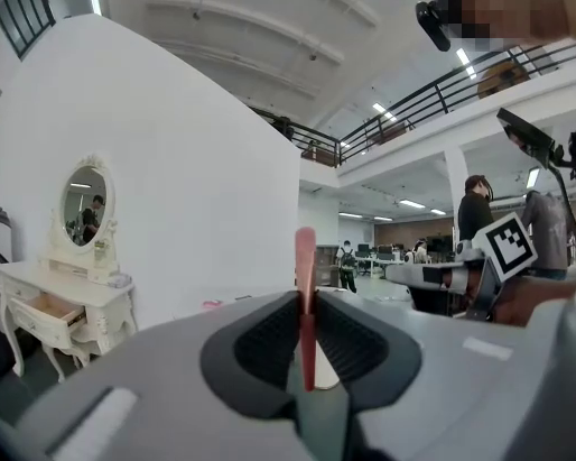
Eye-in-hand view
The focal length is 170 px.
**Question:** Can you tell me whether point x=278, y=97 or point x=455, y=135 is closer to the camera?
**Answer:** point x=455, y=135

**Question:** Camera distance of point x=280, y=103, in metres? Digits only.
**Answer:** 5.41

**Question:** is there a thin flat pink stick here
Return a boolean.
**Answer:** true

